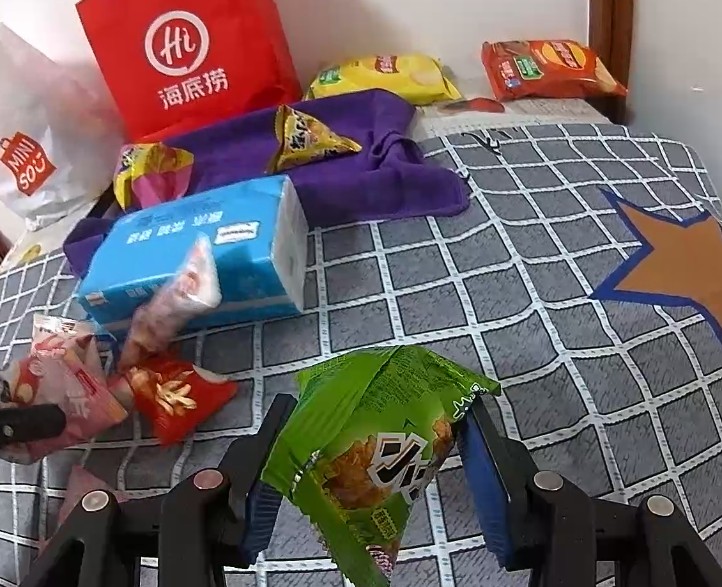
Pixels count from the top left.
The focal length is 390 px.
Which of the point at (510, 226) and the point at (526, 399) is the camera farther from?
the point at (510, 226)
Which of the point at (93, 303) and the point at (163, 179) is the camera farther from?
the point at (163, 179)
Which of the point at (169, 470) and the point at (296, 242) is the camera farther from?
the point at (296, 242)
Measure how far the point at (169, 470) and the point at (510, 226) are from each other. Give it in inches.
around 10.4in
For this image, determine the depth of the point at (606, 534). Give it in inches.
around 2.2in
